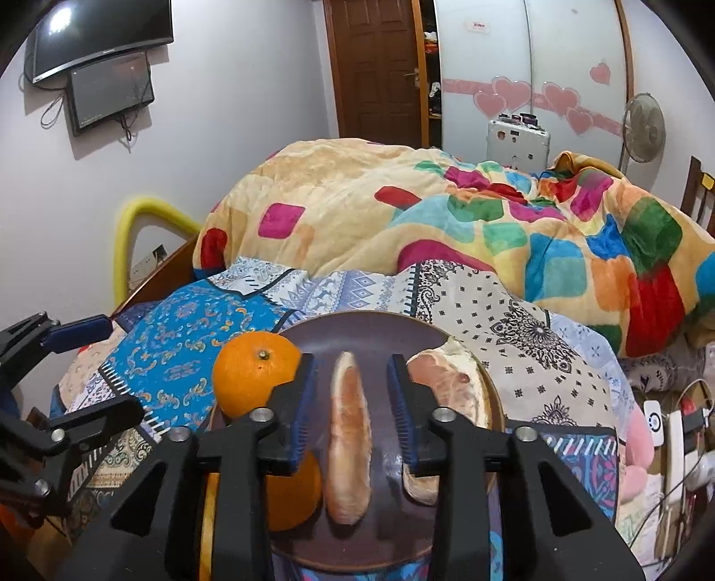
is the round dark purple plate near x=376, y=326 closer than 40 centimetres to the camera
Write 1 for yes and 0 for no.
1

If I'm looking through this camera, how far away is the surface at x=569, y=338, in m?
0.289 metres

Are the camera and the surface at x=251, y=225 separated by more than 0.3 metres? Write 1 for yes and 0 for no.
1

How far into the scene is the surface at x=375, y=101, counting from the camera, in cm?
204.9 centimetres

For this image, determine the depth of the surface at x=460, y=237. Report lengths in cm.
40.4 centimetres

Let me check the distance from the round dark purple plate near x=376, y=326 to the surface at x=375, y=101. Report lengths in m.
2.566 metres

